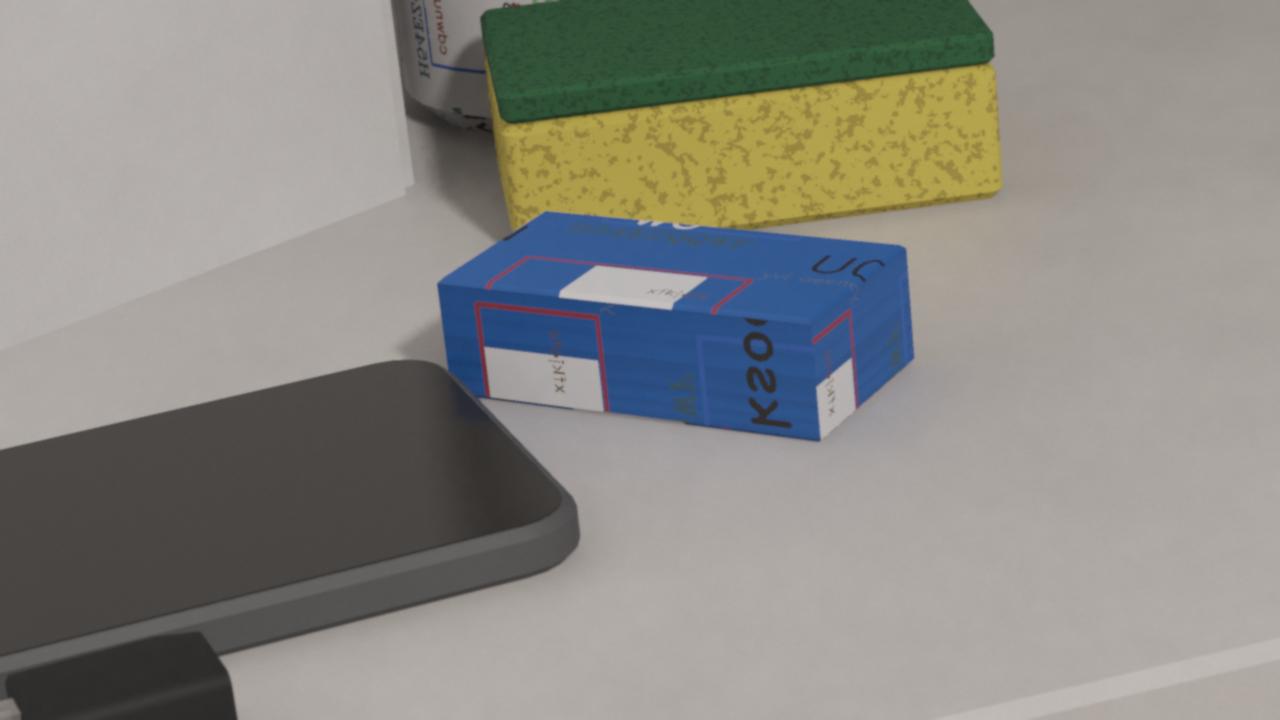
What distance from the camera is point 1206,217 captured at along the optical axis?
58.1 cm

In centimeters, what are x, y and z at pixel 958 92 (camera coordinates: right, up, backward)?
(5.7, 4.8, -59.1)

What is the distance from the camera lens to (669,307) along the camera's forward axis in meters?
0.510

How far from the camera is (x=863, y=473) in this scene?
494 mm

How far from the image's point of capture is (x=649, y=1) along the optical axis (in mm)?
630

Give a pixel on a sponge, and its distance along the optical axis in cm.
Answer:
[741,108], 58.8 cm

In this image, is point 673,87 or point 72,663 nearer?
point 72,663

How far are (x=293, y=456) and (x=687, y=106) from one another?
4.84 inches

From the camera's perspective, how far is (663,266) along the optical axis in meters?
0.526

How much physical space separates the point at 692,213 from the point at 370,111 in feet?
0.236

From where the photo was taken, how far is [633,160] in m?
0.590

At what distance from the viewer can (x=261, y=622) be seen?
457mm

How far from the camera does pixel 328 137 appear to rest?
0.621m

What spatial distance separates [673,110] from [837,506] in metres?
0.126

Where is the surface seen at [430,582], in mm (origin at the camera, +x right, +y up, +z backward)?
(-30, -31, -464)

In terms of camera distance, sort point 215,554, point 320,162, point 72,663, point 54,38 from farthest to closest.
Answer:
point 320,162 → point 54,38 → point 215,554 → point 72,663

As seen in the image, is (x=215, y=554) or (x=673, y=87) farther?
(x=673, y=87)

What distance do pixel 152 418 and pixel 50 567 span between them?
0.176 ft
